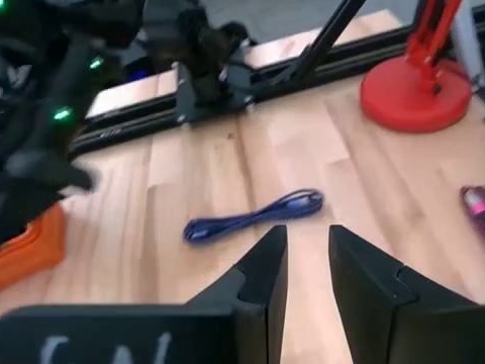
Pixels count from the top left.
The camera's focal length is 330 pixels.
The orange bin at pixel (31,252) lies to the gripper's left.
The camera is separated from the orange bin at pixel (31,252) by 37.0 cm.
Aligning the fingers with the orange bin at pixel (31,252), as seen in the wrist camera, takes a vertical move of 14.3 cm down.
